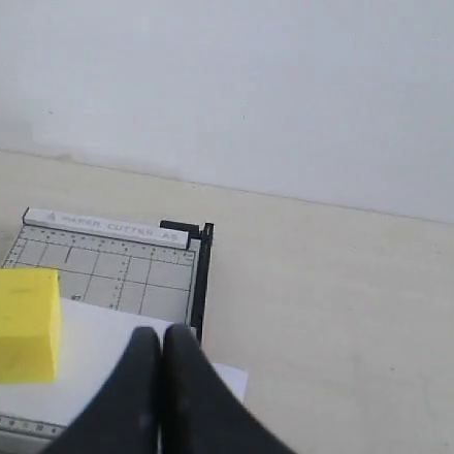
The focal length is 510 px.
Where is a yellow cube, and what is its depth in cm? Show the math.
Pixel: (8, 335)
Edges: (9, 268), (9, 382)
Apparent span = 382 − 268 = 114 px
Physical span ≈ 8.2 cm
Distance from the camera = focal length × physical span ÷ apparent span = 510 × 8.2 ÷ 114 = 36.7 cm
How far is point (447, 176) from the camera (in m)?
0.56
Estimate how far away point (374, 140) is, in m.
0.54
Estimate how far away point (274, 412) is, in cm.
41.4
